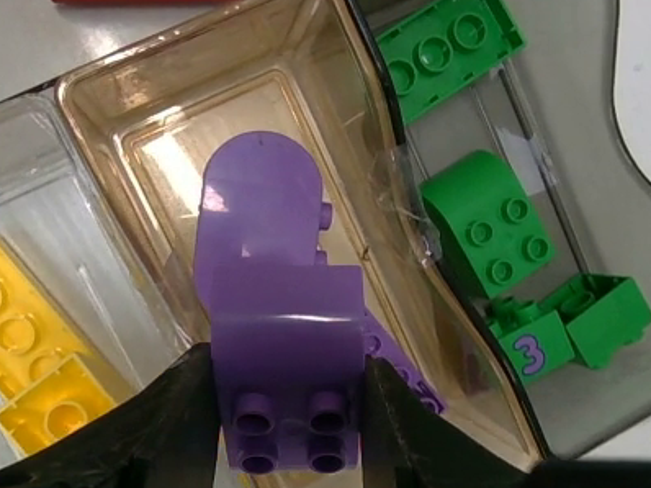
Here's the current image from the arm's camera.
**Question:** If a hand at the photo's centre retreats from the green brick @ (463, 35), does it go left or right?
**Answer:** left

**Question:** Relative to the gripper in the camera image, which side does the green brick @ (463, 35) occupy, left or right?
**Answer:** right

